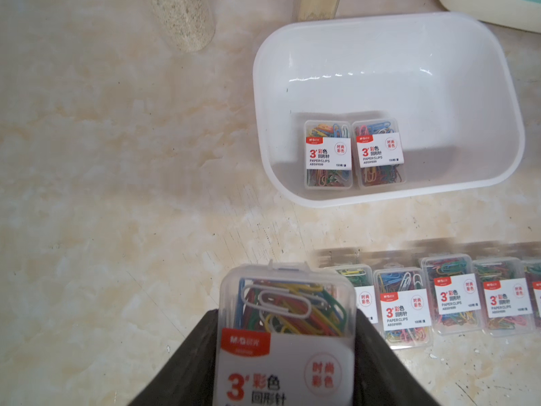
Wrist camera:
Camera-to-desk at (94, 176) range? about 25.4 cm
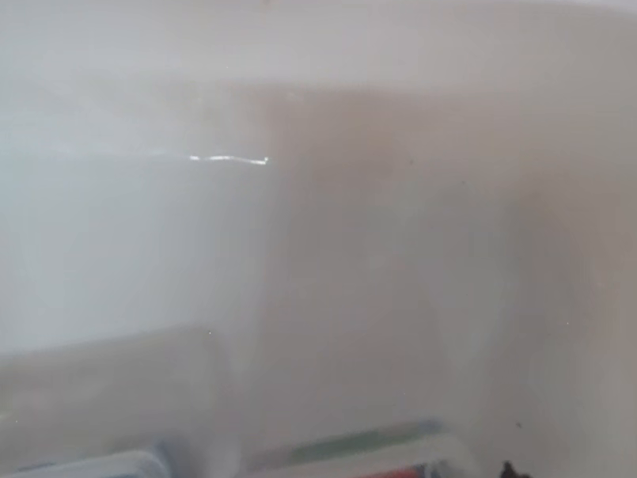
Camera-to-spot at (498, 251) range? about 11.7 cm
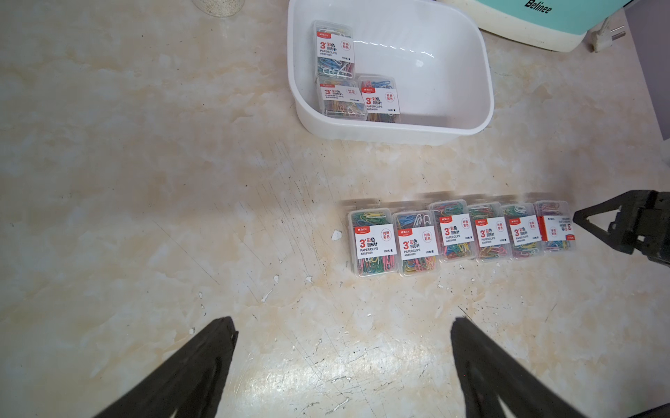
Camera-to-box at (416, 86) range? about 33.2 cm
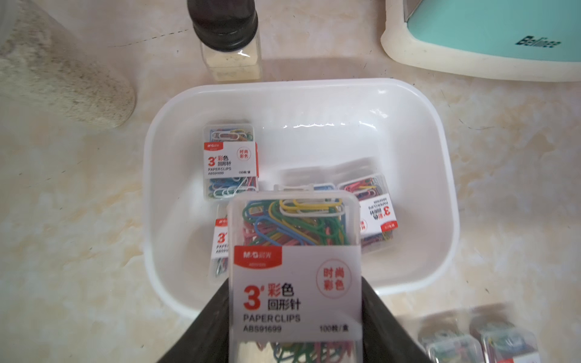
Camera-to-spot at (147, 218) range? about 14.2 cm
